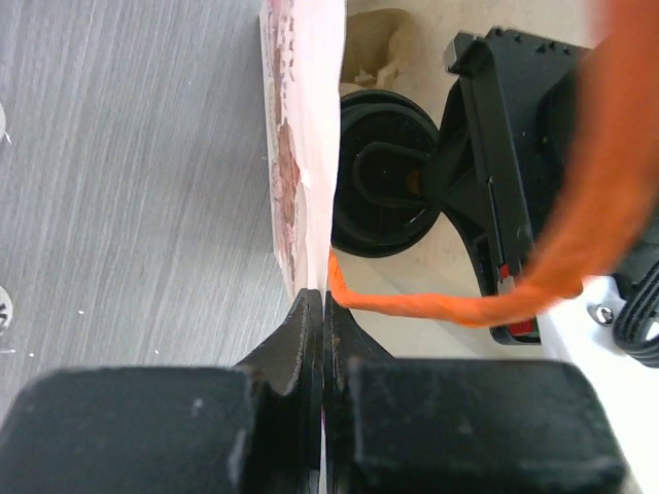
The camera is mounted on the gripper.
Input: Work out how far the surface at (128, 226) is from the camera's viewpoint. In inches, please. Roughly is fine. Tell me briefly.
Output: The estimated depth of the surface at (128, 226) from the camera is 14in.
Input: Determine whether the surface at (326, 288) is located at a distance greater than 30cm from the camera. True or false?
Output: false
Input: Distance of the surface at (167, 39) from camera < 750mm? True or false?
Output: true
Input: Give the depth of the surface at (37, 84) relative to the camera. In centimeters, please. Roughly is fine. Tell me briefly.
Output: The distance between the lens and the surface at (37, 84) is 31cm.
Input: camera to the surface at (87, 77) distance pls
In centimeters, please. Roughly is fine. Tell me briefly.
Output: From the viewpoint of this photo, the surface at (87, 77) is 32cm away.
